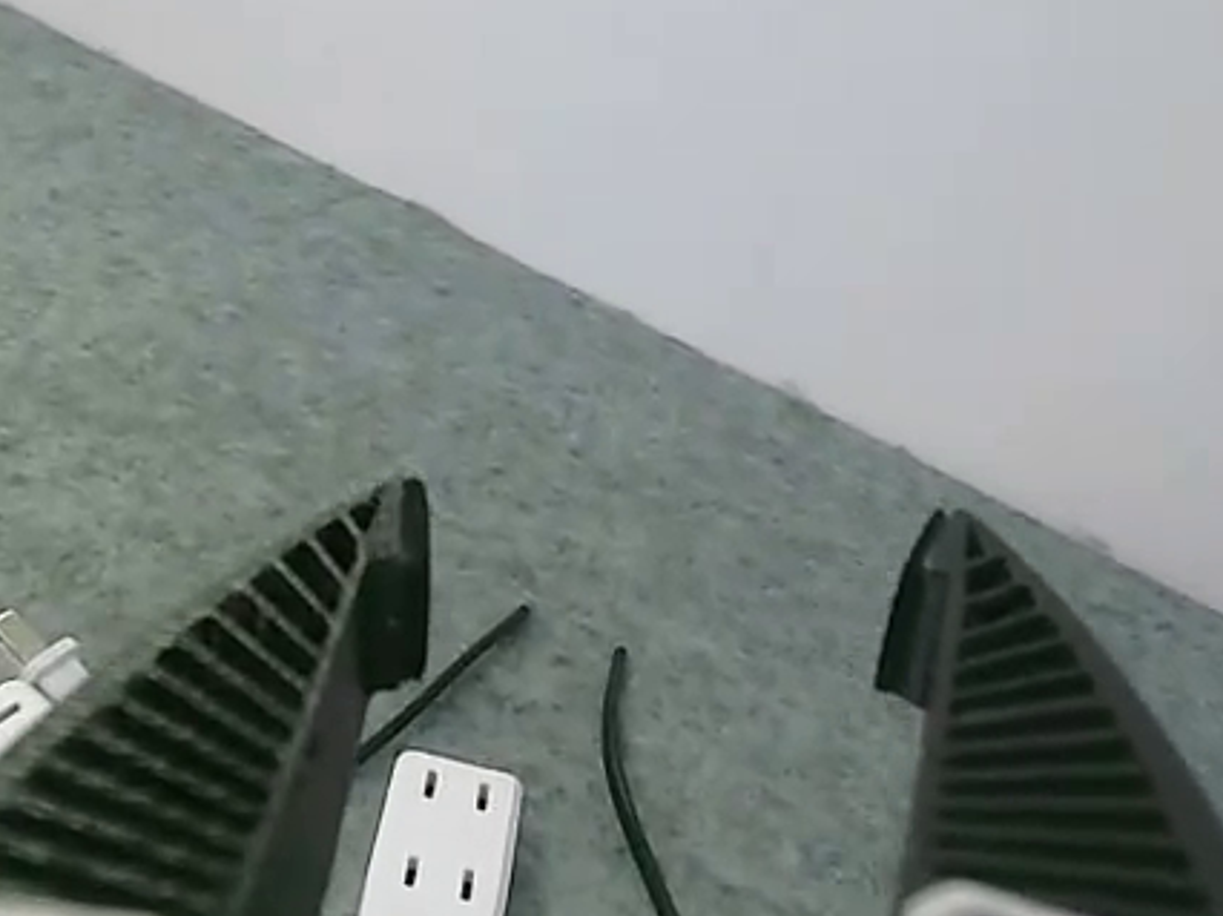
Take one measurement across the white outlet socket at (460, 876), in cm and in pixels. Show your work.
True span: about 2.9 cm
Opposite edges: (371, 860), (510, 885)
Span in the image = sqrt((510 - 371)^2 + (885 - 860)^2) = 141 px
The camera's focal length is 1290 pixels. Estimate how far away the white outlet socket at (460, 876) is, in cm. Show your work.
Distance from the camera = focal length * true span / span in the image = 1290 * 2.9 / 141 = 26.5 cm
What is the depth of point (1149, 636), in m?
0.442
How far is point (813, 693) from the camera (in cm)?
37.4
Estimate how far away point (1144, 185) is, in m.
0.442
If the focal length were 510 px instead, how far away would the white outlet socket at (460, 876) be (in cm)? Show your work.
Distance from the camera = focal length * true span / span in the image = 510 * 2.9 / 141 = 10.5 cm
